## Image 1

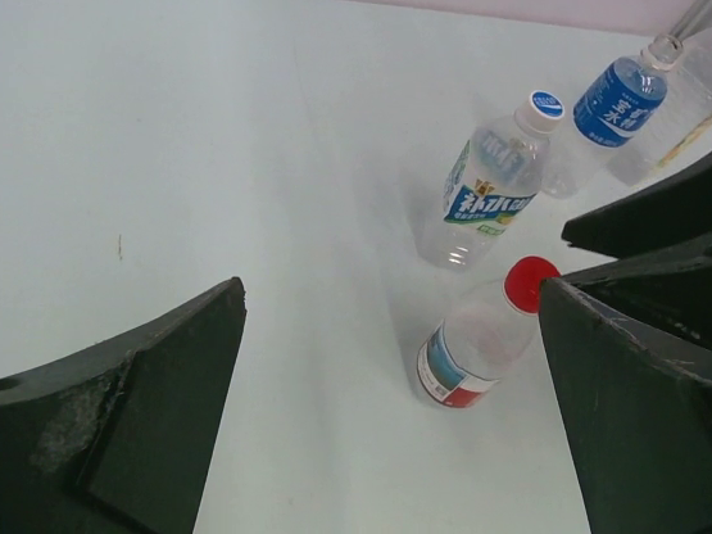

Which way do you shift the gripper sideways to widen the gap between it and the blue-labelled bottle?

left

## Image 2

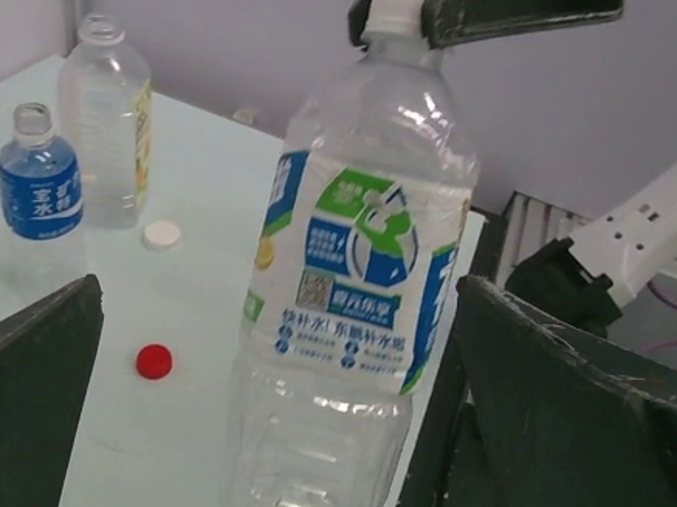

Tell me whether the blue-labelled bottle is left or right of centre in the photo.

left

